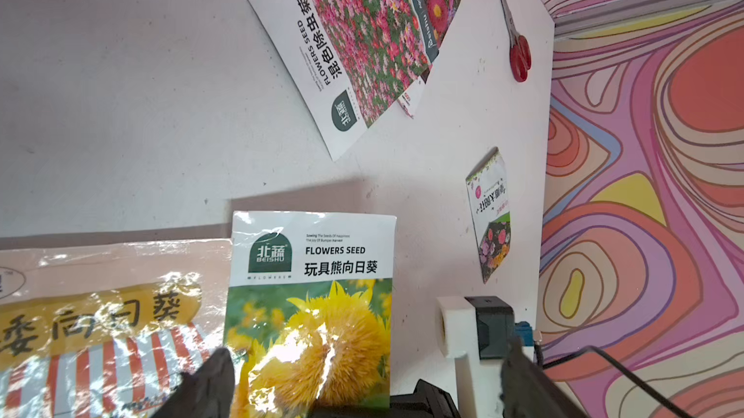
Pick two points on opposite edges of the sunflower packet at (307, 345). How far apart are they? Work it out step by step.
Real size ≈ 10.9 cm
Opposite edges: (223, 342), (389, 348)
Apparent size = √((389 − 223)² + (348 − 342)²) = 166 px
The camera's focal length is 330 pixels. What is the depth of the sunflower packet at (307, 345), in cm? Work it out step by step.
Depth = focal length × real size / apparent size = 330 × 10.9 / 166 = 21.7 cm
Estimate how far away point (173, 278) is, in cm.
16.8
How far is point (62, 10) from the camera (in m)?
0.135
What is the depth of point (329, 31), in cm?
23.6
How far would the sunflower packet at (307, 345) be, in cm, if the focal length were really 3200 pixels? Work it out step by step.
Depth = focal length × real size / apparent size = 3200 × 10.9 / 166 = 210.1 cm
